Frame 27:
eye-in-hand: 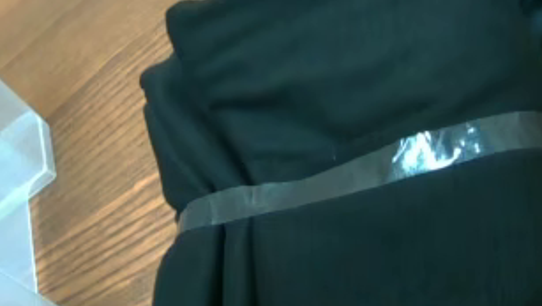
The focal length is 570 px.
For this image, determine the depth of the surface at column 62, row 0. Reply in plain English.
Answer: The camera sees the surface at column 62, row 0 at a depth of 0.478 metres.
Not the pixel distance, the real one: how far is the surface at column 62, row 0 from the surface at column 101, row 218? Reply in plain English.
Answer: In the real scene, the surface at column 62, row 0 and the surface at column 101, row 218 are separated by 0.251 metres, point to point.
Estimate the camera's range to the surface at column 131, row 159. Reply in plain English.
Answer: In this image, the depth of the surface at column 131, row 159 is roughly 0.327 metres.
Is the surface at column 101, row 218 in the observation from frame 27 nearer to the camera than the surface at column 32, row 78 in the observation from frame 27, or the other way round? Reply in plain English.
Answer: Of the surface at column 101, row 218 in the observation from frame 27 and the surface at column 32, row 78 in the observation from frame 27, the one nearer the lens is the surface at column 101, row 218 in the observation from frame 27.
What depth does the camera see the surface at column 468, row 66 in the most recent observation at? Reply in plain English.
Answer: The surface at column 468, row 66 in the most recent observation lies at roughly 0.194 metres from the camera.
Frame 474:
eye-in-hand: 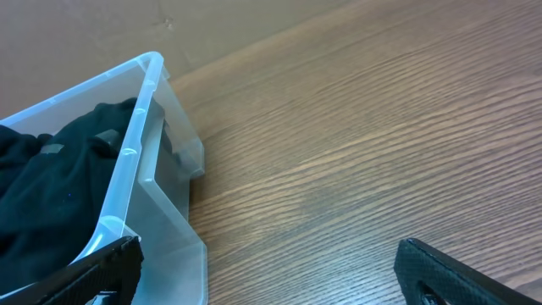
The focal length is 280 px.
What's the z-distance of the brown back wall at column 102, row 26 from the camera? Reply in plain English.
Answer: The brown back wall at column 102, row 26 appears at a camera distance of 0.515 metres.
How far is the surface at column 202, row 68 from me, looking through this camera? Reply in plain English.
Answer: In camera coordinates, the surface at column 202, row 68 has a depth of 0.592 metres.
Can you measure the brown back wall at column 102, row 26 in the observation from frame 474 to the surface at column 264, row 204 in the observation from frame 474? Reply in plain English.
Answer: In the real scene, the brown back wall at column 102, row 26 in the observation from frame 474 and the surface at column 264, row 204 in the observation from frame 474 are separated by 0.483 metres, point to point.
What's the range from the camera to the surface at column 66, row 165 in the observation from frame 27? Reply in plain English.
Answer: Seen from the camera, the surface at column 66, row 165 in the observation from frame 27 lies at a depth of 0.354 metres.
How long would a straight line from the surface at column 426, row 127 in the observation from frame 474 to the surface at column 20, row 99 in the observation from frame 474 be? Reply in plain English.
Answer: The Euclidean distance from the surface at column 426, row 127 in the observation from frame 474 to the surface at column 20, row 99 in the observation from frame 474 measures 0.750 metres.
